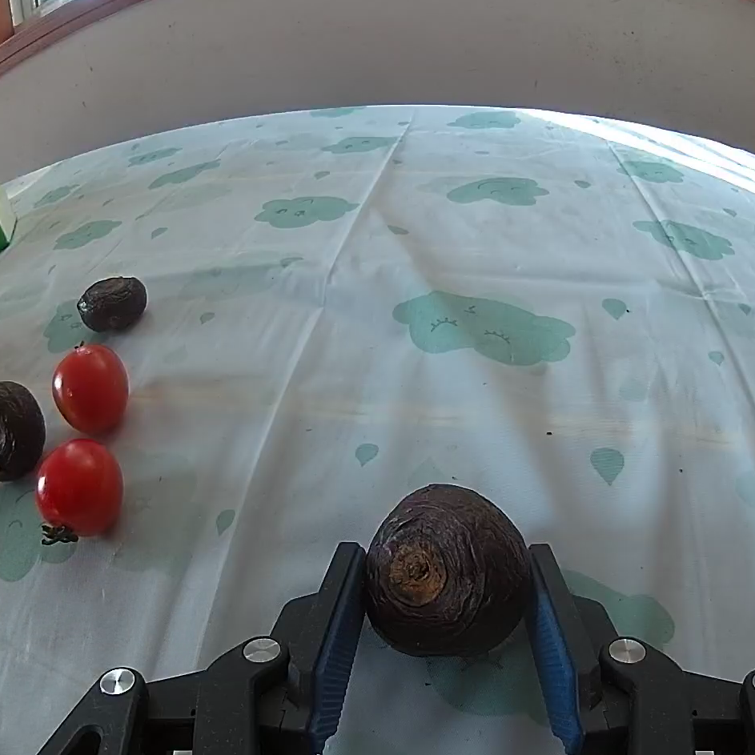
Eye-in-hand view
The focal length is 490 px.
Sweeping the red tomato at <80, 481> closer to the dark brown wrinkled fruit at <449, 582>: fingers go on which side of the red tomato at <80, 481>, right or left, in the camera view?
left

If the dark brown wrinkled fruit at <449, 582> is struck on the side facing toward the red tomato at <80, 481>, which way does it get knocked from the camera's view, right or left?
right

